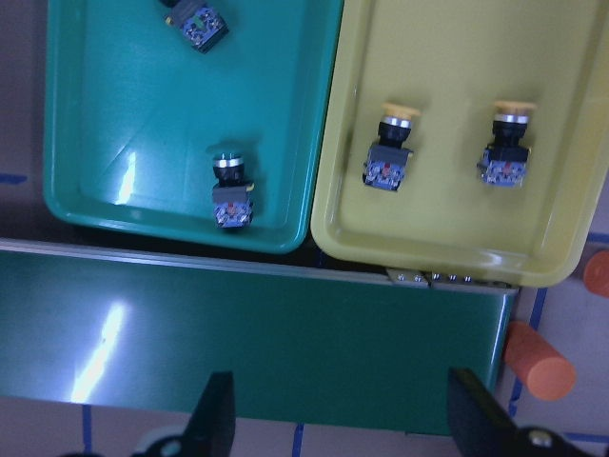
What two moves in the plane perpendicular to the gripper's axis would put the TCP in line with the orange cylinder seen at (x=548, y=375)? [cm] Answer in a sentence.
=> Aligning the claw with the orange cylinder seen at (x=548, y=375) in the gripper's frame takes 21.0 cm right and 10.5 cm down.
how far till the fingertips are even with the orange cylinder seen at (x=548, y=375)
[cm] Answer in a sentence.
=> The forward distance from the fingertips along the tool axis to the orange cylinder seen at (x=548, y=375) is 23.7 cm.
